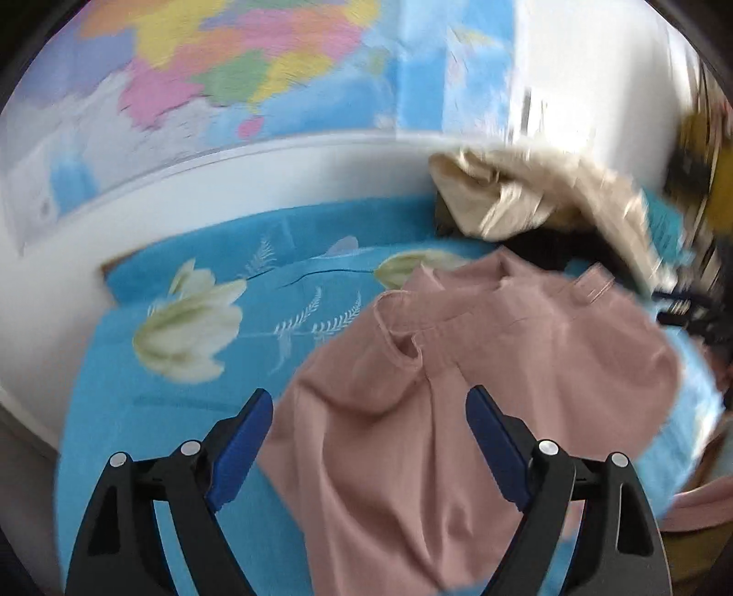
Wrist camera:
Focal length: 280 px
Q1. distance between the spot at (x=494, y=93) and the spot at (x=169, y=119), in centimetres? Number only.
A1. 48.5

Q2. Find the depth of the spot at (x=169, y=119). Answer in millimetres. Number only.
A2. 232

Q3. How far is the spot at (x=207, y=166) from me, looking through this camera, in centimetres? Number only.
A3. 30.2

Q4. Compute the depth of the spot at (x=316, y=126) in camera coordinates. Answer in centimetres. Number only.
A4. 31.3

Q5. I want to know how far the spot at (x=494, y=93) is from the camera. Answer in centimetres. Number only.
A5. 31.8

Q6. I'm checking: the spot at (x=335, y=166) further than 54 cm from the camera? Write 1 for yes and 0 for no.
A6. 0

